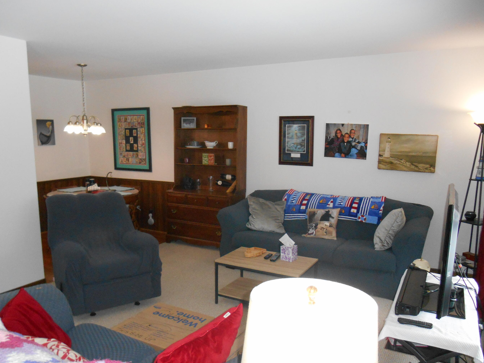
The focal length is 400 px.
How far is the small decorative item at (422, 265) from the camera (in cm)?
272.4
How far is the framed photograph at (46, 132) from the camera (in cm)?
633.7
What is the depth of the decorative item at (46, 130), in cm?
633.7
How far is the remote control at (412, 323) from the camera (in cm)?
210.1
